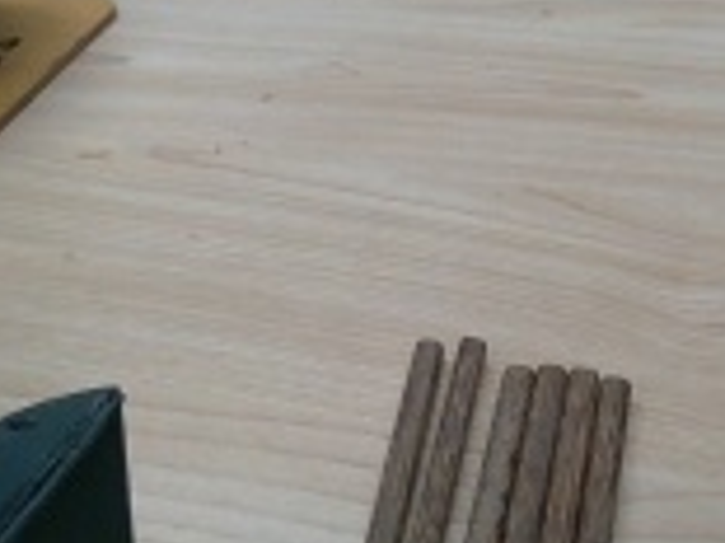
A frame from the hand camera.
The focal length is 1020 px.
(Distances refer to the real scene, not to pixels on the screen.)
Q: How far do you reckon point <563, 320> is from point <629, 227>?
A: Around 4 cm, point to point.
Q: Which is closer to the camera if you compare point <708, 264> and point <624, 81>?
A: That would be point <708, 264>.
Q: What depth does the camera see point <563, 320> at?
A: The camera is 25 cm from point <563, 320>.
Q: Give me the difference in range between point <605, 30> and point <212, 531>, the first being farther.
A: Around 15 cm deeper.
